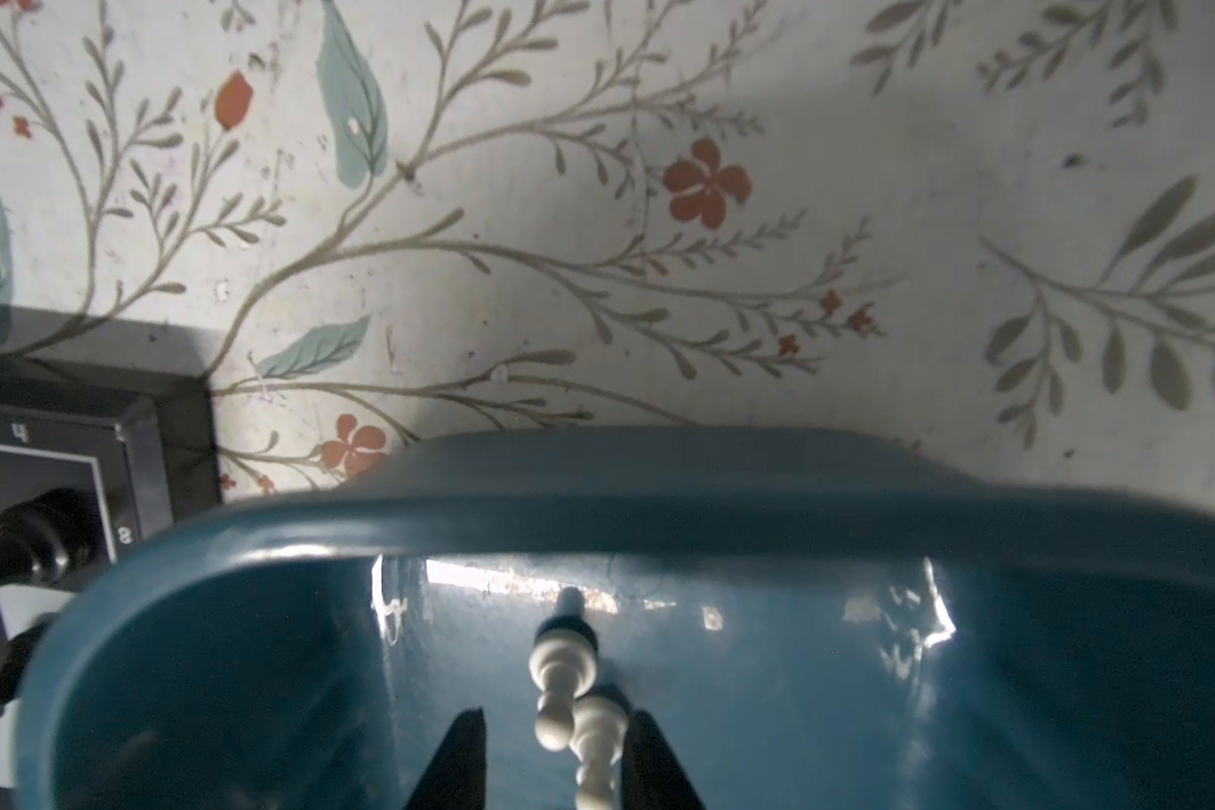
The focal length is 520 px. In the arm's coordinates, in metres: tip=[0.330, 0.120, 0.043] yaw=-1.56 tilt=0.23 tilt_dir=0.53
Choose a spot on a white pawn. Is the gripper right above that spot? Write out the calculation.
White pawn: at (563, 657)
Spot straight below the gripper: (559, 670)
Error right in the image ≈ 0.001 m
Error up in the image ≈ -0.003 m
Image right, in the arm's axes = (cos(yaw), sin(yaw)) = (cos(-1.56), sin(-1.56)) = (0.011, -1.000)
Image up, in the arm's axes = (-sin(yaw), cos(yaw)) = (1.000, 0.011)
Move = error right × image right + error up × image up = 0.001 × (0.011, -1.000) + (-0.003) × (1.000, 0.011) = (-0.003, -0.001) m
Target = tip + move = (0.330, 0.120) + (-0.003, -0.001) = (0.327, 0.119) m
Length of the move = √((-0.003)² + (-0.001)²) = 0.003 m
Lined up (within 0.02 m)? 0.003 < 0.02, so yes
